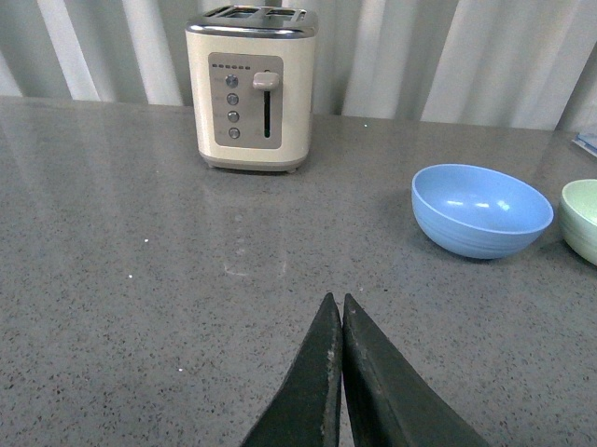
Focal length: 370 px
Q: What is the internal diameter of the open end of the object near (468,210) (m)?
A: 0.124
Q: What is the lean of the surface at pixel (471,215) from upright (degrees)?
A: 73
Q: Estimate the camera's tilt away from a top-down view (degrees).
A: 56
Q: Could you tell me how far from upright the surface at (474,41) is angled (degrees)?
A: 4
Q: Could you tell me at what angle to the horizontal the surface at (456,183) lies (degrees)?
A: 70
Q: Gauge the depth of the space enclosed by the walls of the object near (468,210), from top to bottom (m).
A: 0.045
